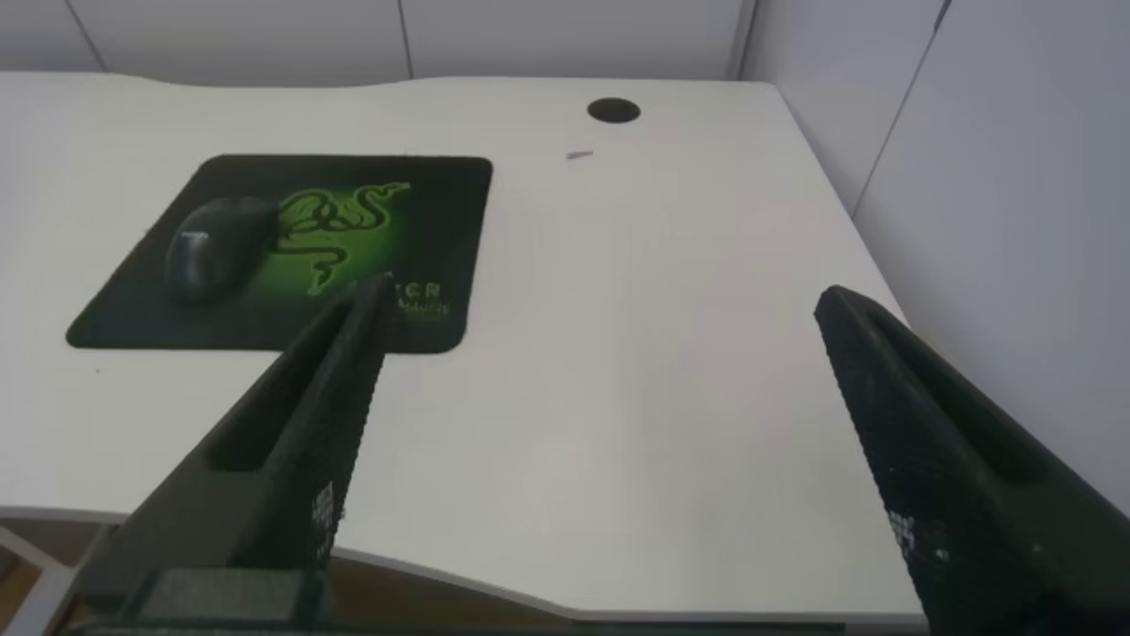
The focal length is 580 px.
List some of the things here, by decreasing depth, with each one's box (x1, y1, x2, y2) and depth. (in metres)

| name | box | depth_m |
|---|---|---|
| black green mouse pad | [67, 155, 493, 353] | 0.489 |
| black computer mouse | [166, 198, 279, 304] | 0.422 |

